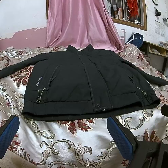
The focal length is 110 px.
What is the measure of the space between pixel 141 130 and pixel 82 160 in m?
0.17

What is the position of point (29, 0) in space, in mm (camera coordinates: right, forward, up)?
(-652, 936, 1149)

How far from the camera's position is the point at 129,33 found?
4.613ft

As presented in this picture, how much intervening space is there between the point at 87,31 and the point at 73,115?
3.926ft

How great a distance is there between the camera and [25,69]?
42.0cm

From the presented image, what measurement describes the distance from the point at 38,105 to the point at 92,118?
145mm

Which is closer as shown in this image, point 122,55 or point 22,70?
point 22,70

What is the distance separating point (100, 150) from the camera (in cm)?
20.3

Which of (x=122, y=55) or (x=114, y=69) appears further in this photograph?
(x=122, y=55)

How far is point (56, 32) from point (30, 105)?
3.746 ft

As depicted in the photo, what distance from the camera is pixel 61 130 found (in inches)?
9.29

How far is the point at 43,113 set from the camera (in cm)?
24.8

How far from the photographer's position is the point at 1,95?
0.918ft

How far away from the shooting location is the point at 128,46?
125.1 centimetres

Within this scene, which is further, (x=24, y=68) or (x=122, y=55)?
(x=122, y=55)

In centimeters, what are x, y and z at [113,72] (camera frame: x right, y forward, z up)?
(11.3, 39.0, 4.4)

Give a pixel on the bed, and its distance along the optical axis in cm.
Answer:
(65, 141), 21.3 cm

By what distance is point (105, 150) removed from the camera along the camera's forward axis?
8.05 inches
